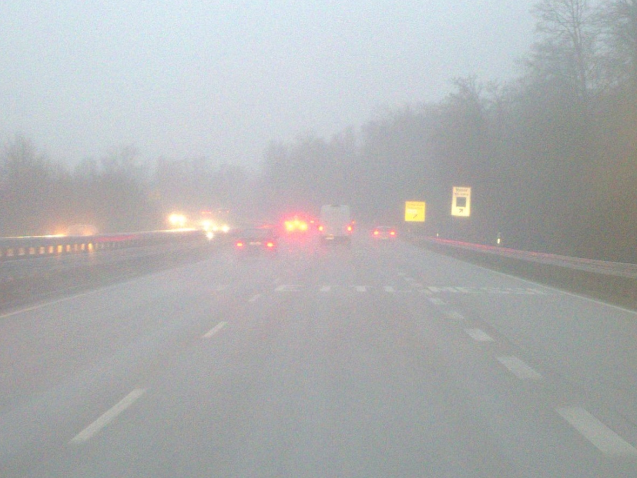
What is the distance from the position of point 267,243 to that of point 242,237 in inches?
43.6

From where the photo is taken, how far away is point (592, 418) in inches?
1671

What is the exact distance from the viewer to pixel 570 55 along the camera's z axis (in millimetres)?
42520

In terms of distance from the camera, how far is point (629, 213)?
42.4m

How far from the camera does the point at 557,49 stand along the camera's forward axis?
42.7 meters

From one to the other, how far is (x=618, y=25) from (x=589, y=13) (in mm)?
702

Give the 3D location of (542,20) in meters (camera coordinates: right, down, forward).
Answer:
(5.13, -4.98, 42.40)

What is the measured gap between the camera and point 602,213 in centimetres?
4249

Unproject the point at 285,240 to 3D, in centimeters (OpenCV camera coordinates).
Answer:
(-132, 9, 7463)

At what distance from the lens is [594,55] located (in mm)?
42444

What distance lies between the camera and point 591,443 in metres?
42.4

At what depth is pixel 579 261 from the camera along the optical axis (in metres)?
42.7

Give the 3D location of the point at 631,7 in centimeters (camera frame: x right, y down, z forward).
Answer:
(717, -527, 4229)

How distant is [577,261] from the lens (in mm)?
42592

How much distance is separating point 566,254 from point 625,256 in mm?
1361
